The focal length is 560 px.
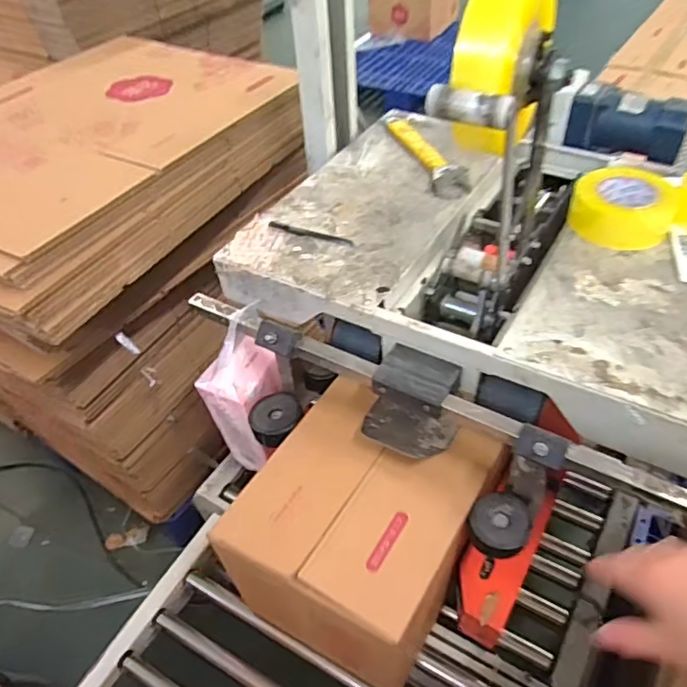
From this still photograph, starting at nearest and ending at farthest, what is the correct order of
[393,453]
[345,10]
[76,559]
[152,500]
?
[393,453]
[345,10]
[152,500]
[76,559]

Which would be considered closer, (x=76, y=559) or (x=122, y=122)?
(x=122, y=122)

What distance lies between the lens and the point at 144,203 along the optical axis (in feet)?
2.91

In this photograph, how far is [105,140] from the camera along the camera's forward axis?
39.38 inches

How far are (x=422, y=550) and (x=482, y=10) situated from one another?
545 millimetres

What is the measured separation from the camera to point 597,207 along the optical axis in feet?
2.50

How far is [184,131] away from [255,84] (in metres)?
0.18

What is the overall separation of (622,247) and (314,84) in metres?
0.54

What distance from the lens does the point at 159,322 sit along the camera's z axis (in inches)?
42.44

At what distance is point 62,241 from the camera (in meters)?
0.81

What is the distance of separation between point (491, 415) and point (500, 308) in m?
0.18

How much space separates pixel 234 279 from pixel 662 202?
594mm

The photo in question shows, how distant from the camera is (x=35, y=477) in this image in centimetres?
161.2

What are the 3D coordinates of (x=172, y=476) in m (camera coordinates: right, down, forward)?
(-0.395, 0.316, 1.306)

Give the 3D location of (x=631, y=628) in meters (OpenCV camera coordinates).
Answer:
(0.202, 0.200, 0.360)

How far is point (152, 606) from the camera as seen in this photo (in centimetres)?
87.2

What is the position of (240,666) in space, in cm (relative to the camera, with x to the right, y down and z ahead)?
(-15.9, 50.6, 83.3)

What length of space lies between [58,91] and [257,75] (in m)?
0.37

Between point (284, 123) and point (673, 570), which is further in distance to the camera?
point (284, 123)

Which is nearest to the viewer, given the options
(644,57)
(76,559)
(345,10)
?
(345,10)

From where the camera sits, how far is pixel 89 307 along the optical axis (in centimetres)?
83.0

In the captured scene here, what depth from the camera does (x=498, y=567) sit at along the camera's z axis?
76.3 centimetres

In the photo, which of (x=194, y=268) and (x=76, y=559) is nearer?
(x=194, y=268)
